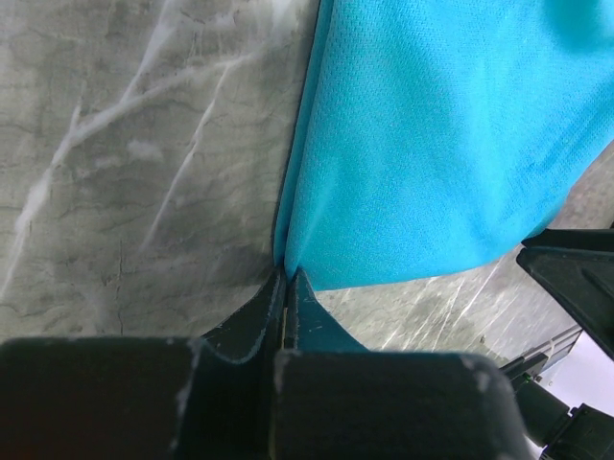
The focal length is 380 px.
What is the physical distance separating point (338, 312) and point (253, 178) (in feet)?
0.31

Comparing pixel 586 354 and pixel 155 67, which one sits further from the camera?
pixel 586 354

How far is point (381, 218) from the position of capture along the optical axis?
15.7 cm

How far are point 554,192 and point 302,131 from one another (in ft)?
0.58

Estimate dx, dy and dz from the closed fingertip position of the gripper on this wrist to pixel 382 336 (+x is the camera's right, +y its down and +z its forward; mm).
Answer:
(53, 47, 82)

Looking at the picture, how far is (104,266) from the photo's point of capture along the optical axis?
0.357ft

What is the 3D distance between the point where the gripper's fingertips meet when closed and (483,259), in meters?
0.13

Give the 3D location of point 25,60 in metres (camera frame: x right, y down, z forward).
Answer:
(-0.059, -0.036, 0.079)

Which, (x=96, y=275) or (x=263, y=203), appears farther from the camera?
(x=263, y=203)

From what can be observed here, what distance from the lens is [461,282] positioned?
0.26 m

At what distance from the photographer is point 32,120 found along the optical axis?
0.08 metres

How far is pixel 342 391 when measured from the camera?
0.102ft

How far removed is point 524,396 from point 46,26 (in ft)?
1.84

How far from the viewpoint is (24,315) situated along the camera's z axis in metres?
0.10

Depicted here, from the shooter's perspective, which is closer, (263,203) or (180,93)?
(180,93)

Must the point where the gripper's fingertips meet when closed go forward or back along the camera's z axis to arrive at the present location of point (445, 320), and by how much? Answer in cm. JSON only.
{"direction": "forward", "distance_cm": 12.9}

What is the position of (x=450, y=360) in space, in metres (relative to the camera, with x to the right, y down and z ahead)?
(0.013, 0.011, 0.033)

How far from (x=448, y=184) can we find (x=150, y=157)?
0.12 meters

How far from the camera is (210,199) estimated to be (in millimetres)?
119

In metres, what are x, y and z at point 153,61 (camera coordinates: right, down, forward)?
(-0.038, -0.042, 0.093)

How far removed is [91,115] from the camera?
0.295ft

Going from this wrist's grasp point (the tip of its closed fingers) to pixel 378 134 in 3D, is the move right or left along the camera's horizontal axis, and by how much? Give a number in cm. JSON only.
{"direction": "right", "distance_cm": 3.3}

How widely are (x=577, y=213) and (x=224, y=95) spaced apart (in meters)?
0.37

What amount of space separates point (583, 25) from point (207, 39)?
0.17 m

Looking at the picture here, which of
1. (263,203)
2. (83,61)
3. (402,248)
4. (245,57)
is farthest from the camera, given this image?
(402,248)

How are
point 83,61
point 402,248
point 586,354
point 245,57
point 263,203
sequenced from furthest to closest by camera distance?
point 586,354 → point 402,248 → point 263,203 → point 245,57 → point 83,61

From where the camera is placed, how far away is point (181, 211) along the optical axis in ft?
0.38
